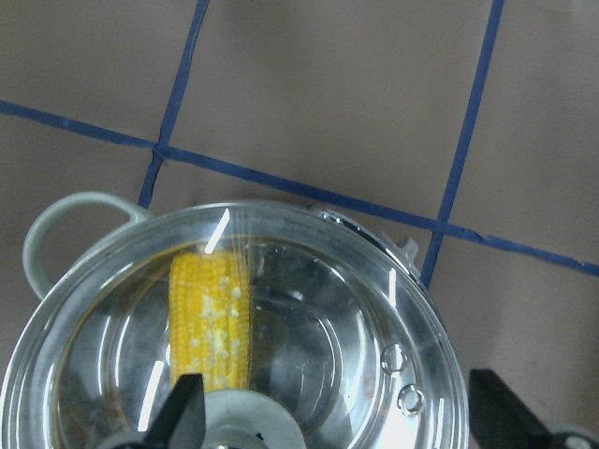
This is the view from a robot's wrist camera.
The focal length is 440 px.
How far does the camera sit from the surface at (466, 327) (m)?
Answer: 0.368 m.
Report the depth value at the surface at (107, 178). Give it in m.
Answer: 0.351 m.
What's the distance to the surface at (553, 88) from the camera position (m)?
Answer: 0.372 m.
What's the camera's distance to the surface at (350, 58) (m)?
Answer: 0.362 m.
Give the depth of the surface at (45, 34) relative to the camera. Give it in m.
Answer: 0.348 m.
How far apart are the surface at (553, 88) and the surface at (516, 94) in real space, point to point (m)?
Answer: 0.034 m.
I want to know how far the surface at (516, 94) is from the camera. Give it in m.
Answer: 0.370 m.
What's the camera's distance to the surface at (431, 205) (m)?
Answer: 0.366 m.
